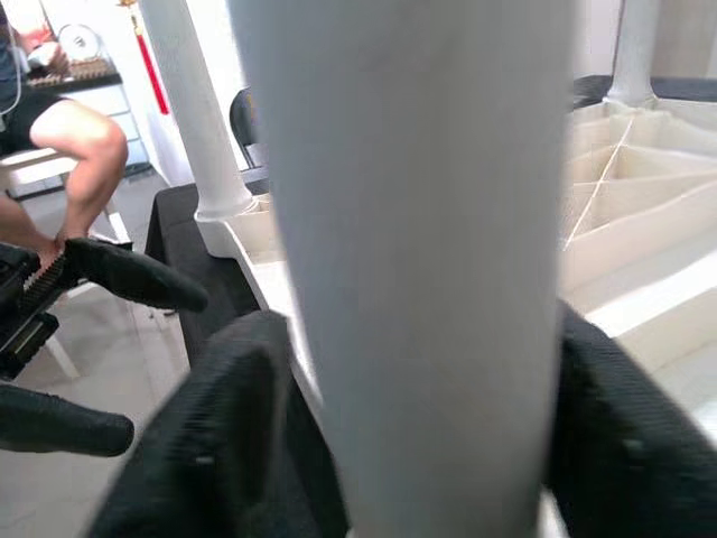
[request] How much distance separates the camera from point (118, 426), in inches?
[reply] 8.0 inches
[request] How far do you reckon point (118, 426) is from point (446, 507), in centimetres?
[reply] 18.9 centimetres
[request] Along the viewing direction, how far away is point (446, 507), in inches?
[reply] 2.5 inches
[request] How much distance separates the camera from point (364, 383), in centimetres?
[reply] 6.1 centimetres
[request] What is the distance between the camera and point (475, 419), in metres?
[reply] 0.059 metres
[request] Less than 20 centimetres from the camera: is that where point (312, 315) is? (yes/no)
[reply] yes
